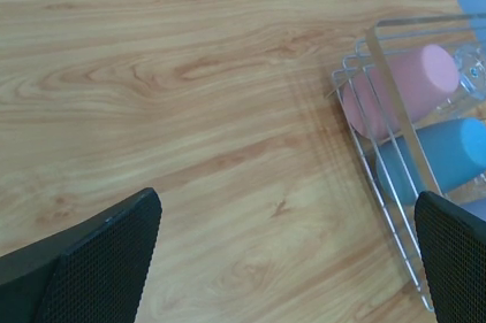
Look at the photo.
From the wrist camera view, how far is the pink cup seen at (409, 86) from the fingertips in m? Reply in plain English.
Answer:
Straight-line range from the fingertips to the pink cup seen at (409, 86): 0.311m.
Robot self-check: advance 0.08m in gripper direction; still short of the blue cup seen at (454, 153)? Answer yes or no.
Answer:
Yes
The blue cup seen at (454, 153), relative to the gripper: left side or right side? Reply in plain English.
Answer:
Relative to the gripper, the blue cup seen at (454, 153) is on the right.
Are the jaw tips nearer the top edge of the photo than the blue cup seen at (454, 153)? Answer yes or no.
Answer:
No.
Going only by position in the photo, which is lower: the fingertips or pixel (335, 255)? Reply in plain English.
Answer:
In the photo, pixel (335, 255) appears lower than the fingertips.
